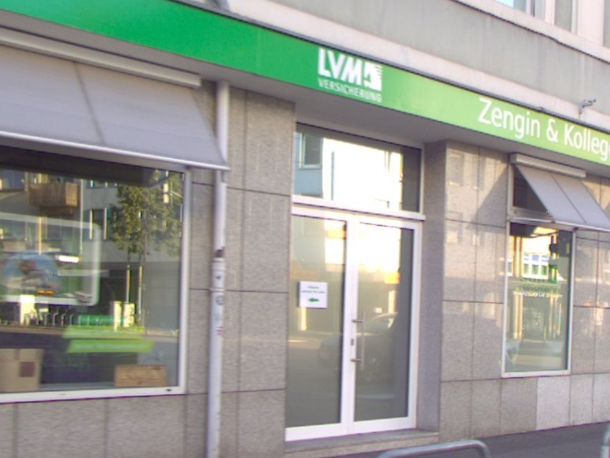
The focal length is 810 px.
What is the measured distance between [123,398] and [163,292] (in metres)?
1.09

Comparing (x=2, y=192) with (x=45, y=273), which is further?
(x=2, y=192)

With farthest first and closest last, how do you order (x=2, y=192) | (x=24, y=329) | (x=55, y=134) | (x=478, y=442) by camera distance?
(x=2, y=192) → (x=24, y=329) → (x=478, y=442) → (x=55, y=134)

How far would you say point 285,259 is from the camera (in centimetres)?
749

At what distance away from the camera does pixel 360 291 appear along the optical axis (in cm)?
858

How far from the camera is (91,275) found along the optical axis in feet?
26.9

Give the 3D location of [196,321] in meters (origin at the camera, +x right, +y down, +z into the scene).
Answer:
(-0.93, 0.77, 6.89)

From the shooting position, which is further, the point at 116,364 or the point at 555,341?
the point at 555,341

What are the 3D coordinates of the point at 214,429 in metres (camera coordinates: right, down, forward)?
(-0.78, 1.66, 6.83)

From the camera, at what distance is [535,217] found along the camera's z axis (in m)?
9.94

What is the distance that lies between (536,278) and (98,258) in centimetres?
600

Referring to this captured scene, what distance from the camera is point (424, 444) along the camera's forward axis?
330 inches

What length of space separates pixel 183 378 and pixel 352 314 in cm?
228

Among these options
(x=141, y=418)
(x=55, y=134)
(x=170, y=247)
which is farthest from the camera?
(x=170, y=247)

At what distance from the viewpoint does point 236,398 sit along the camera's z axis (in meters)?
7.04

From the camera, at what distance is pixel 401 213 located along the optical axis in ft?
29.5

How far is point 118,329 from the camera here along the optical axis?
6.49 metres

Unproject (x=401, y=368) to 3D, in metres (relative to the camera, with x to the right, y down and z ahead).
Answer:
(1.10, 1.53, 9.11)

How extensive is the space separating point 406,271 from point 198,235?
10.4 feet

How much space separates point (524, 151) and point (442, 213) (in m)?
1.45

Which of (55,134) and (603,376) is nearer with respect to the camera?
(55,134)

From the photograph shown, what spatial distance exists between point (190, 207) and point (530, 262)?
4.80 m

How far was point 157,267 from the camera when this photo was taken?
287 inches
